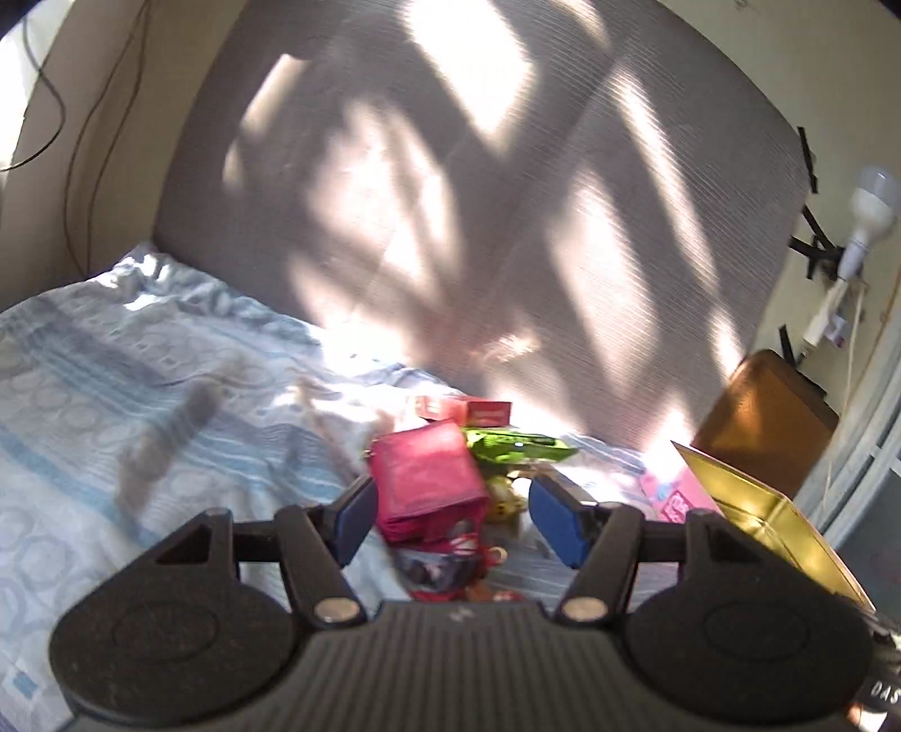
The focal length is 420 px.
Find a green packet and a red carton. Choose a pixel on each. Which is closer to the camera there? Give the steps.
Green packet: at (505, 446), depth ≈ 31.6 cm
Red carton: at (467, 410), depth ≈ 36.6 cm
Depths: 31.6 < 36.6
Answer: green packet
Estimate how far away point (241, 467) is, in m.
0.232
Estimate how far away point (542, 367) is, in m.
0.500
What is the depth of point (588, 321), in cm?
47.7
